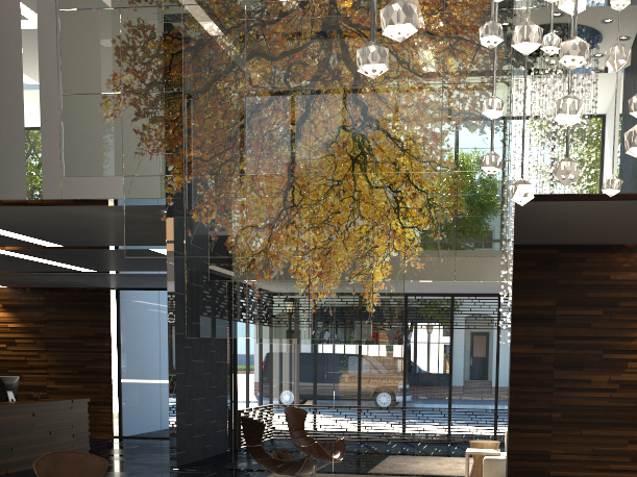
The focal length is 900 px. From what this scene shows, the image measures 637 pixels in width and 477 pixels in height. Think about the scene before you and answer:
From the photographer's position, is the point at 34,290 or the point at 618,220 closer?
the point at 618,220

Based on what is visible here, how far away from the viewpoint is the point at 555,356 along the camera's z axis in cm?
973

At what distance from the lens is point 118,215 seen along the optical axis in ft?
28.4

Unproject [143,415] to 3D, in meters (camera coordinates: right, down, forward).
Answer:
(-3.35, 3.30, 17.11)

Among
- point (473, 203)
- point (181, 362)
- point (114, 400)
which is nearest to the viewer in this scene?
point (473, 203)

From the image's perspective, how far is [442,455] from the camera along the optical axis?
22.9 ft

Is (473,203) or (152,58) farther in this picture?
(152,58)

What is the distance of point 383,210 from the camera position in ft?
21.0

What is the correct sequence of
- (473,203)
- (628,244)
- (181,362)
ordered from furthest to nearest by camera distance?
(628,244) → (181,362) → (473,203)

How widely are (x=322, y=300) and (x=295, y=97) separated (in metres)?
1.38

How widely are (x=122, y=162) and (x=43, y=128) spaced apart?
1.51m

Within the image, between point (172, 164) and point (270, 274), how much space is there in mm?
1041

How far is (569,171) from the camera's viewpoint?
148 cm

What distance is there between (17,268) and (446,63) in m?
9.28

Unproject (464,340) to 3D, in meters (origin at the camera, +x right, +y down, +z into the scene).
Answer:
(1.14, 0.77, 7.08)

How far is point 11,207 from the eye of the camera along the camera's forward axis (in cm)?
842

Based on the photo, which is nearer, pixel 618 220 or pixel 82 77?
pixel 82 77

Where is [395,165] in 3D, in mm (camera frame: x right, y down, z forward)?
(529, -480, 6429)

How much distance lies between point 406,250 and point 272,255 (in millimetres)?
942

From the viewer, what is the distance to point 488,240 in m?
6.23

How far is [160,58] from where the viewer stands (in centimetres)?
688

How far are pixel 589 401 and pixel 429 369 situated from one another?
330 centimetres

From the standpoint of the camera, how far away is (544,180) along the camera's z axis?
280 inches
